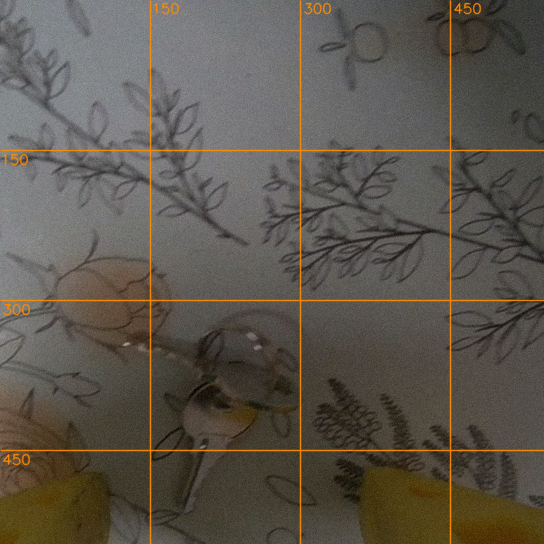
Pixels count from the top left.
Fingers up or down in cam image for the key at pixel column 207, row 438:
up
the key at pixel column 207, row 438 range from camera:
9 centimeters
